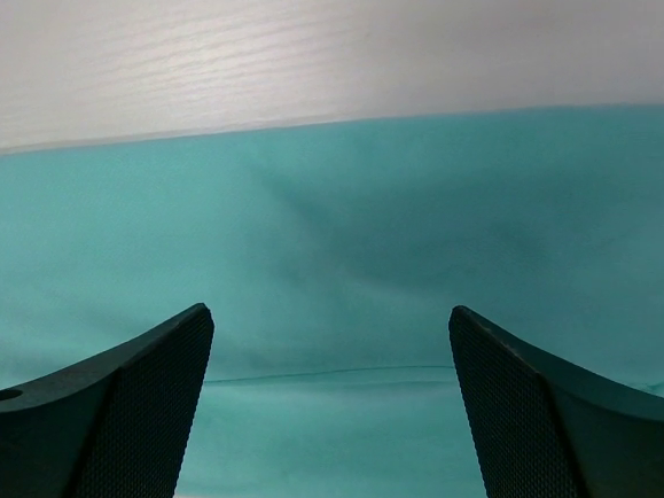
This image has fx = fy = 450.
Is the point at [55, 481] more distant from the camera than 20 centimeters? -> Nope.
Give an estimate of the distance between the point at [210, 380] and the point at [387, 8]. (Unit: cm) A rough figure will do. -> Approximately 18 centimeters.
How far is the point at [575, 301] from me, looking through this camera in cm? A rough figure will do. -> I'd say 18 centimeters.
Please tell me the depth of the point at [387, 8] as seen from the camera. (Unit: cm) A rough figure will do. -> Somewhere near 18 centimeters.
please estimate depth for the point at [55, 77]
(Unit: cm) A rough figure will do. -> 20 centimeters, roughly.
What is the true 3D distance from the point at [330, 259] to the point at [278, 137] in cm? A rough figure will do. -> Looks like 6 centimeters.
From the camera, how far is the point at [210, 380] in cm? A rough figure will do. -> Maybe 22 centimeters.
